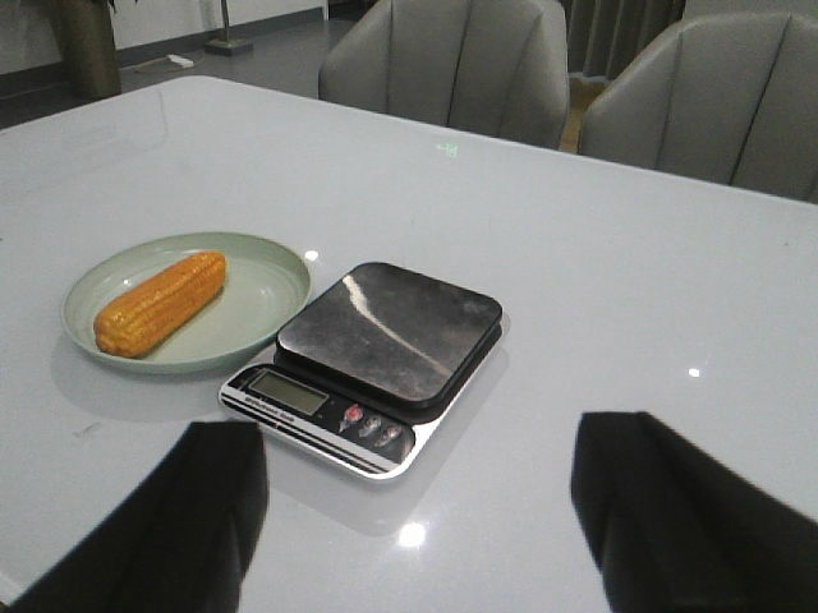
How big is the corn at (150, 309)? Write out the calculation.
Real size ≈ 12.9 cm
Edge pixels: (100, 349), (222, 254)
Size in pixels = √((222 - 100)² + (349 - 254)²) = 155 px
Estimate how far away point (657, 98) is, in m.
1.046
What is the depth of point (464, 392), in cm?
46.9
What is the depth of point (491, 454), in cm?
42.0
